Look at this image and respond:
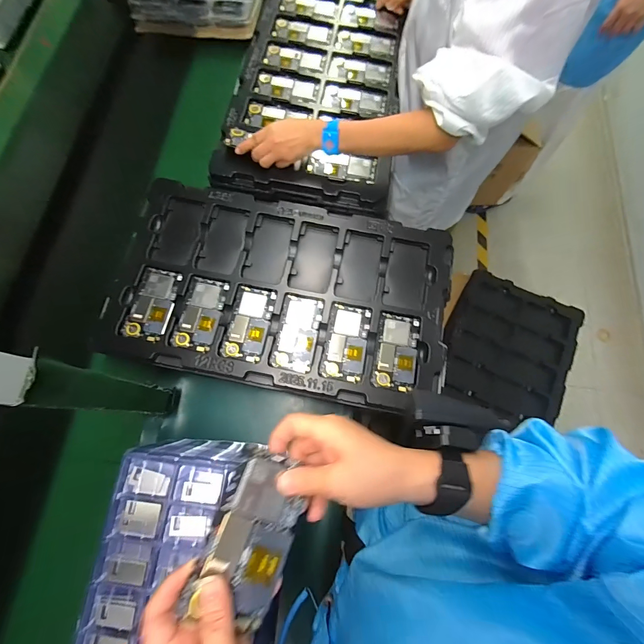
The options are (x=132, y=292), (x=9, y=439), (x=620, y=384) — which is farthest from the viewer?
(x=620, y=384)

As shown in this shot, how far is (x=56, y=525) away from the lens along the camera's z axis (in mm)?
547

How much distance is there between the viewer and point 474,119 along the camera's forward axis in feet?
1.486

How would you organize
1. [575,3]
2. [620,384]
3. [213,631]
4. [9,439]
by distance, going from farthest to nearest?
[620,384] → [9,439] → [575,3] → [213,631]

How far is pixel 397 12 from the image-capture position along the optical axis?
72.1cm

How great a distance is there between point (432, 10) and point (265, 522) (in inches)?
28.03

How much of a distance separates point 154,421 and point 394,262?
0.503 m

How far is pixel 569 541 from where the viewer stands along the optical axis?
0.223 m

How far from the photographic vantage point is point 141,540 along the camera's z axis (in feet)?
1.293

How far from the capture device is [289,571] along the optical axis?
19.26 inches

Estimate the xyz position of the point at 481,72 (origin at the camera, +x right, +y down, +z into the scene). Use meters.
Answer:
(0.201, -0.313, 0.404)

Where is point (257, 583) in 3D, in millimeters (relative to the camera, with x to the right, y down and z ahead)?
(-50, 204, 251)

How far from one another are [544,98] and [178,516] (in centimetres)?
73.4

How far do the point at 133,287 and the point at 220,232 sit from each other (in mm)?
178

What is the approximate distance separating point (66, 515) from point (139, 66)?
0.988 m

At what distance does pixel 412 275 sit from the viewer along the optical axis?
583mm

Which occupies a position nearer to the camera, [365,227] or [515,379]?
[365,227]

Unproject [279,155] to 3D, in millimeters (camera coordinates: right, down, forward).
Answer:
(-74, -288, 555)

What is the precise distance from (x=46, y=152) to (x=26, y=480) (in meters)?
0.891

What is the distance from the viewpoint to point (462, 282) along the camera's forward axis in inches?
40.56

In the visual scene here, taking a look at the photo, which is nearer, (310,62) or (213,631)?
(213,631)

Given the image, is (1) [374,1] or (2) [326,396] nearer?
(2) [326,396]

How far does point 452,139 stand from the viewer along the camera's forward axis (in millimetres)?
486
